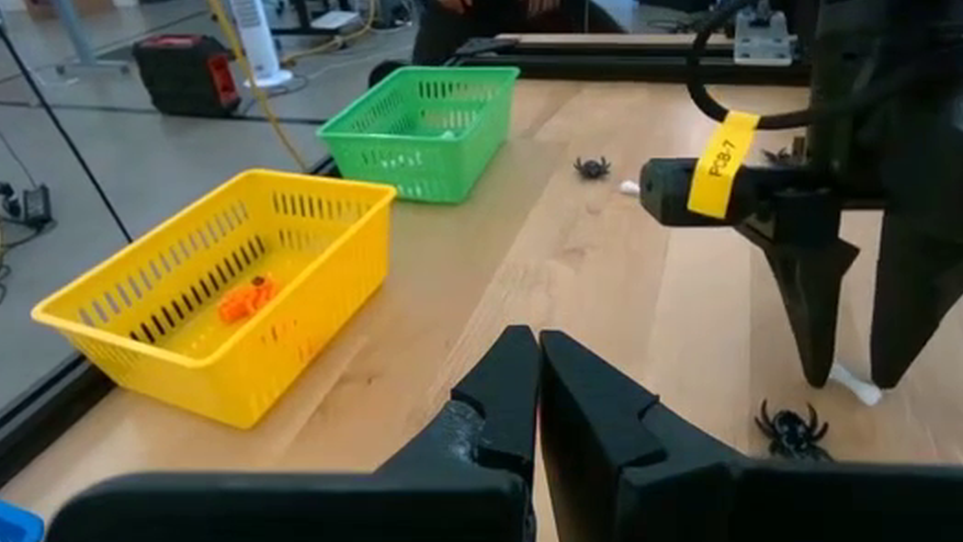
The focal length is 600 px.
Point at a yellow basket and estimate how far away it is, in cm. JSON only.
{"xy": [289, 226], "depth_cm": 37.5}
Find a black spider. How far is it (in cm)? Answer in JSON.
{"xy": [794, 434], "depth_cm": 23.4}
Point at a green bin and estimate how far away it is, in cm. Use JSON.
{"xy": [447, 118], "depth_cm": 52.9}
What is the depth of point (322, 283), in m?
0.288
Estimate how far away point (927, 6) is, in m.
0.183
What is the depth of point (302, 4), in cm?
380.2
